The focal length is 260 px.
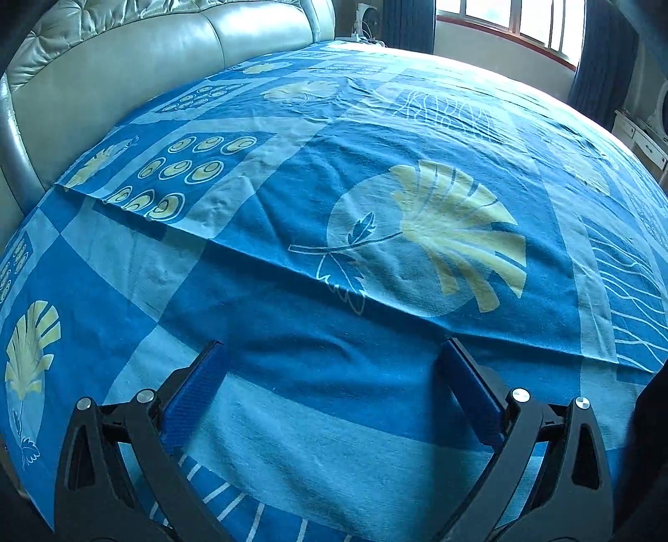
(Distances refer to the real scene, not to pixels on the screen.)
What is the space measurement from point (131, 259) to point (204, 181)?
0.084 m

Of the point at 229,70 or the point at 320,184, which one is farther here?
the point at 229,70

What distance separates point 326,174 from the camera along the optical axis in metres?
0.173

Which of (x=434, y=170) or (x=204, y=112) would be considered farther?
(x=204, y=112)

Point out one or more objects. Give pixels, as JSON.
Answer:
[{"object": "headboard", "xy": [125, 70]}]

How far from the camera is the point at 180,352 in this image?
3.84 inches

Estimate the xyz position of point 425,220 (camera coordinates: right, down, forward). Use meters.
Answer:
(0.054, -0.029, 0.143)

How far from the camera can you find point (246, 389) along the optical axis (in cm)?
8.9

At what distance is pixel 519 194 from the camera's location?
162 millimetres

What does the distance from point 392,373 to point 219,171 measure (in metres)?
0.193

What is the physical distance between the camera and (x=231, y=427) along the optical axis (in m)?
0.079

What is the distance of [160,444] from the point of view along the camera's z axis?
0.141 feet

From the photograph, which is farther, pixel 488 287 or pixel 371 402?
pixel 488 287

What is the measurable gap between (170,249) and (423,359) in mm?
152

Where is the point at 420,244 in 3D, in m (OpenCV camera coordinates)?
(0.047, -0.013, 0.132)

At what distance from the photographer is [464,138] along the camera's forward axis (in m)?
0.218

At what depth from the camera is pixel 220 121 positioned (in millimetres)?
265

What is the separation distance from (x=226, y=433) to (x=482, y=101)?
21.14 inches
